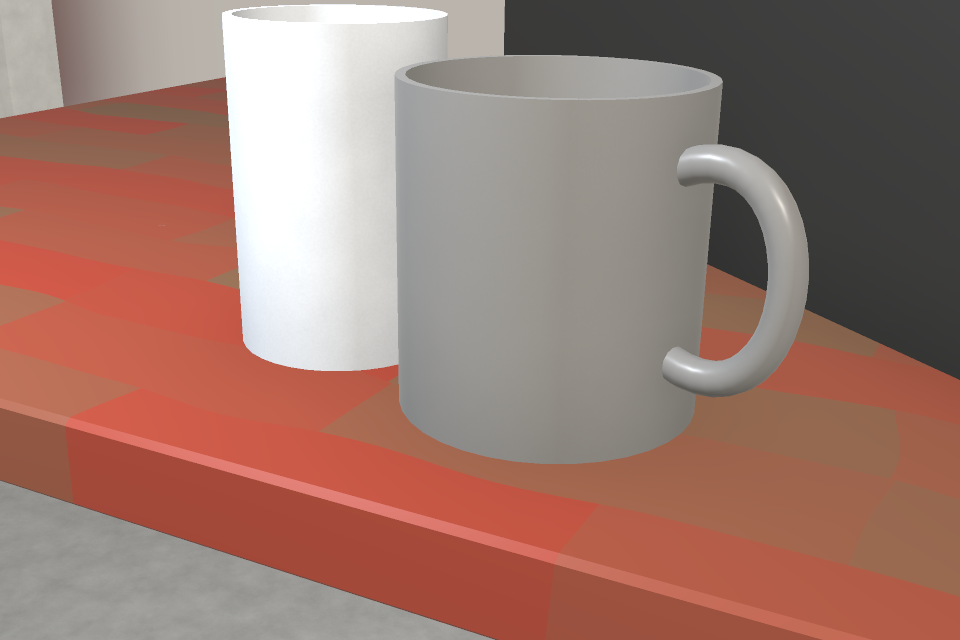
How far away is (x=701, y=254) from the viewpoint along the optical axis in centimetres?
30.9

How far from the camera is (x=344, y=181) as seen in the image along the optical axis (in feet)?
1.124

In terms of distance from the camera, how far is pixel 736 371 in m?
0.289

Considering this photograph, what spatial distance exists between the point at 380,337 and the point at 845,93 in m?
0.186

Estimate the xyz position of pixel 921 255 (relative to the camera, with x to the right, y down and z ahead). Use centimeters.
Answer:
(14.8, -2.2, 37.1)

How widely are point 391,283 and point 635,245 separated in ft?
0.328

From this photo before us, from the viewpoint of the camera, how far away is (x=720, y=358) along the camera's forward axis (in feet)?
1.242

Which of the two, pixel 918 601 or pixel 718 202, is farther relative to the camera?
pixel 718 202

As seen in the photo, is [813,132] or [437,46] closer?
[437,46]

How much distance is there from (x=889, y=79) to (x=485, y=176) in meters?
0.170

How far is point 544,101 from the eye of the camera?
0.888 feet

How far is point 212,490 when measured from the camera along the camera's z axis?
0.307m

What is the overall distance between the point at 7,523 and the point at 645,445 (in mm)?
2038

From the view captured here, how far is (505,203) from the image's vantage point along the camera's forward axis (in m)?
0.282

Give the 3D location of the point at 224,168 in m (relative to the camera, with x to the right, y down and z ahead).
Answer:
(-0.149, -0.088, 0.647)

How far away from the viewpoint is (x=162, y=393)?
13.61 inches

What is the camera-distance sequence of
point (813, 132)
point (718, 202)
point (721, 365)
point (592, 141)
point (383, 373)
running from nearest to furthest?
point (592, 141)
point (721, 365)
point (383, 373)
point (813, 132)
point (718, 202)
